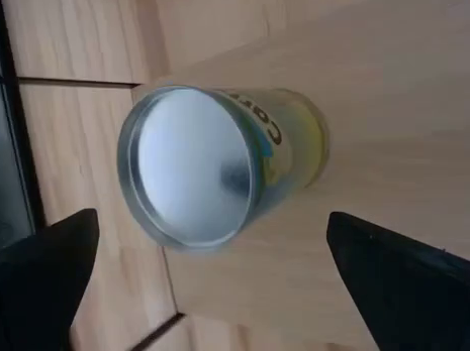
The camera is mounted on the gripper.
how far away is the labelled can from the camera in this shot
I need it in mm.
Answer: around 122 mm
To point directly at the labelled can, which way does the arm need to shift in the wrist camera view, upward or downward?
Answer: up
